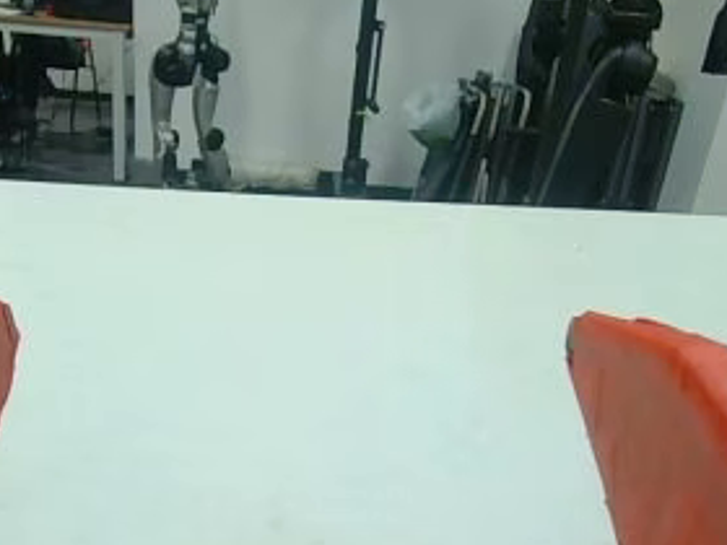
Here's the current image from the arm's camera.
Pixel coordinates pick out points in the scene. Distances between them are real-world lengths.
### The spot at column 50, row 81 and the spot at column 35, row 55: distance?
About 0.220 meters

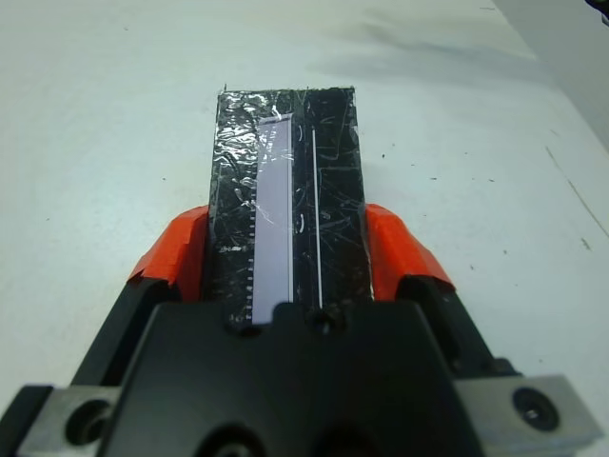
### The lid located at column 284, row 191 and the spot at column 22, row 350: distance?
About 0.130 meters

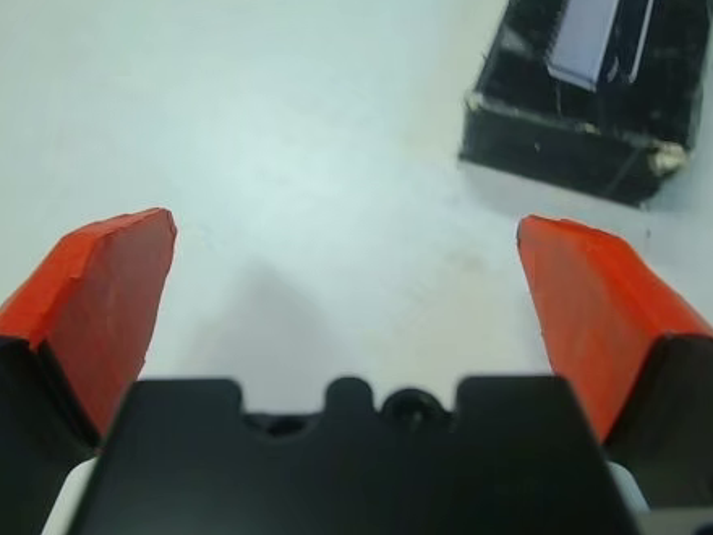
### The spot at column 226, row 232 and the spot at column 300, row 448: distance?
About 0.128 meters

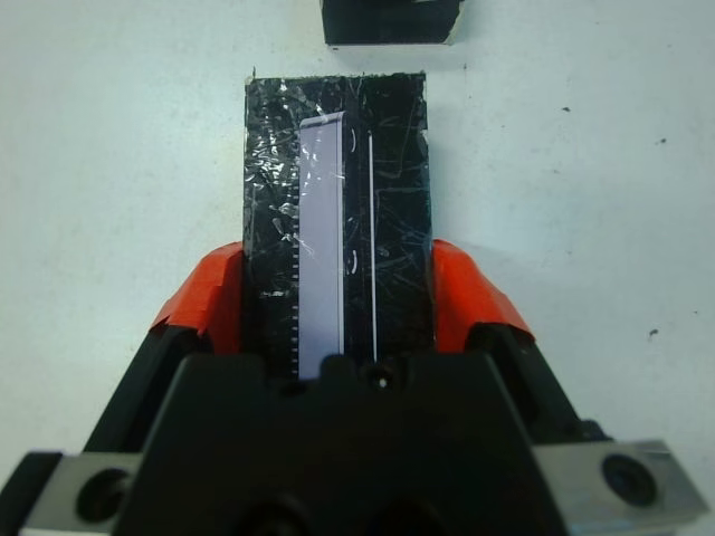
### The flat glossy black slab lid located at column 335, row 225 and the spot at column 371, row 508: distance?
About 0.081 meters

